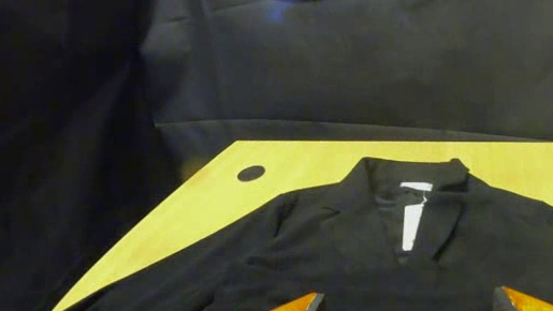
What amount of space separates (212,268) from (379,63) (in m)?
0.603

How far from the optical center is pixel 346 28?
765mm

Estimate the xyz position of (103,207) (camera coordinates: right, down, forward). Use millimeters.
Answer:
(-580, 168, 1034)

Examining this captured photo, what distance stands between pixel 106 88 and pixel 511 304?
115.4cm

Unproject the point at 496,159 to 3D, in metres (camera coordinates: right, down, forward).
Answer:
(0.368, 0.002, 0.514)

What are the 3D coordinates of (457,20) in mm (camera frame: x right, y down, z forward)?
(346, -327, 610)

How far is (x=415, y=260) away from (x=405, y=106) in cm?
51.0

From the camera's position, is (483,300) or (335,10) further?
(335,10)

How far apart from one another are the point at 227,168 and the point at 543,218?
1.992ft

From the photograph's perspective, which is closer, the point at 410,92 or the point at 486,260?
the point at 486,260

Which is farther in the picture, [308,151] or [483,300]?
[308,151]

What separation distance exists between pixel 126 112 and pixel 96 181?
27.1cm

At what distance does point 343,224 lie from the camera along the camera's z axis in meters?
0.461

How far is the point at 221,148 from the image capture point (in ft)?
3.873

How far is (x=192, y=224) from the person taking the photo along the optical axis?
58.2 cm

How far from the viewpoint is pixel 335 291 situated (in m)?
0.345

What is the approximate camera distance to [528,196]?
0.399 metres

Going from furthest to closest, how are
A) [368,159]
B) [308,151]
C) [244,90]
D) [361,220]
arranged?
[244,90]
[308,151]
[368,159]
[361,220]

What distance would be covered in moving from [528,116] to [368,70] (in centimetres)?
38.2

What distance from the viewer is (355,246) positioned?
41.7 cm

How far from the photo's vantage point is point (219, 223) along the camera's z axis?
56.3cm

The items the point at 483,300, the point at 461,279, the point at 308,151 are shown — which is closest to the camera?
the point at 483,300

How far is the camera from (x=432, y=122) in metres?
0.747
